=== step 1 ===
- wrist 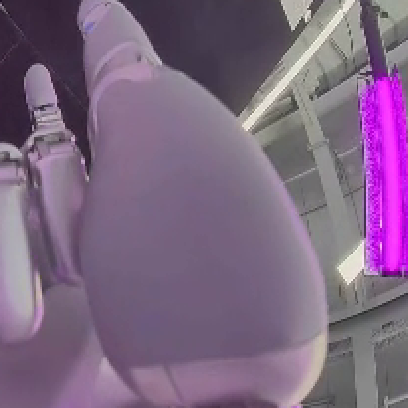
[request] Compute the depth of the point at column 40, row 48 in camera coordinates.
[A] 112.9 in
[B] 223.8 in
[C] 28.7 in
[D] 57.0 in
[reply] [C]
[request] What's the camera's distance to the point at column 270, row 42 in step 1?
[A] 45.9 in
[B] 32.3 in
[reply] [A]
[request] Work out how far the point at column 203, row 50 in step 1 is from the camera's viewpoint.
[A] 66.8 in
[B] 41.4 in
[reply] [B]
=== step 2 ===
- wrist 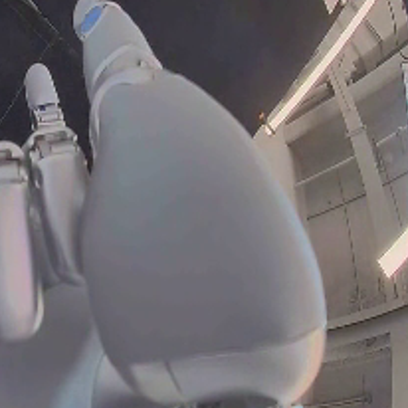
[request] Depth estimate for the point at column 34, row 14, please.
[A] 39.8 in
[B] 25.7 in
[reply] [B]
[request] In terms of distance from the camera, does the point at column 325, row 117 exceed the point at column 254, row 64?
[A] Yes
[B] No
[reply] [A]
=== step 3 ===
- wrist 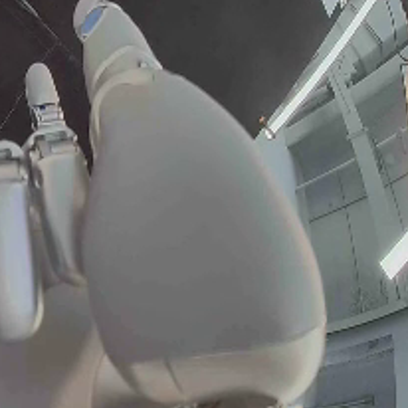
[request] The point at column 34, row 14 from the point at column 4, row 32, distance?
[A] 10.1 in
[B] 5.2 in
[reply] [B]
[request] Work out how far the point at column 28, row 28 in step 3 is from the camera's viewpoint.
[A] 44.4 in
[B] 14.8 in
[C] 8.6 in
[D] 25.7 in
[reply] [D]
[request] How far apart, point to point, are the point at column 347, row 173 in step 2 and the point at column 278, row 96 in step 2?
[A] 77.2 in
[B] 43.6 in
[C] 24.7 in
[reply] [A]
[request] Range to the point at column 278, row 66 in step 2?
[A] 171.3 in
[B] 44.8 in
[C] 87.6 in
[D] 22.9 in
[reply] [B]
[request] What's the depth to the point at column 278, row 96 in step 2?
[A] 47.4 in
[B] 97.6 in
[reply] [A]
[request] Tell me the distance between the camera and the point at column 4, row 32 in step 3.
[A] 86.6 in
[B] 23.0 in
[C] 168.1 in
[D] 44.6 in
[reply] [B]
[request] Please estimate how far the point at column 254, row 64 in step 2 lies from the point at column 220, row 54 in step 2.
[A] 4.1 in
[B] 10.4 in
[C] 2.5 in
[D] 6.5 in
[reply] [D]
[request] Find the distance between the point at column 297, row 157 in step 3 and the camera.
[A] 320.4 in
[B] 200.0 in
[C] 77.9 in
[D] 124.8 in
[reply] [D]
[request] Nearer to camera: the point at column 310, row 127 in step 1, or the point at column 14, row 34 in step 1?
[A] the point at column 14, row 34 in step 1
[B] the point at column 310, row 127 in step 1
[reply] [A]
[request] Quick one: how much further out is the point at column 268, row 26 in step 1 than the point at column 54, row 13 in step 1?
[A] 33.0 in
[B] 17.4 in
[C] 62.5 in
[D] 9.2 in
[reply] [B]
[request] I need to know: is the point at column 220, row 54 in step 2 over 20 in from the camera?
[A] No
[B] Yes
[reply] [B]
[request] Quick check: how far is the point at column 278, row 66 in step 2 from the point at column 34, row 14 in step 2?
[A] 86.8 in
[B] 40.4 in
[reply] [B]
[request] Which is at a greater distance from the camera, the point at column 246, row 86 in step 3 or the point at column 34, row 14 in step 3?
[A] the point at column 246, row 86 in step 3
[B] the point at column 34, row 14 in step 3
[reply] [A]
